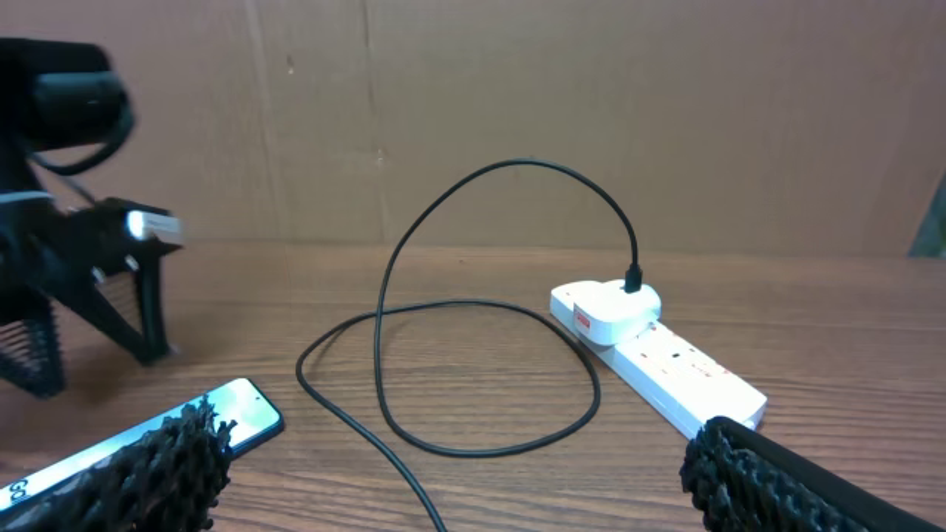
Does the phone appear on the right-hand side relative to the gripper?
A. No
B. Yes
A
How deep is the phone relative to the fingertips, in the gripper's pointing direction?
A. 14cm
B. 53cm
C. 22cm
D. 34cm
C
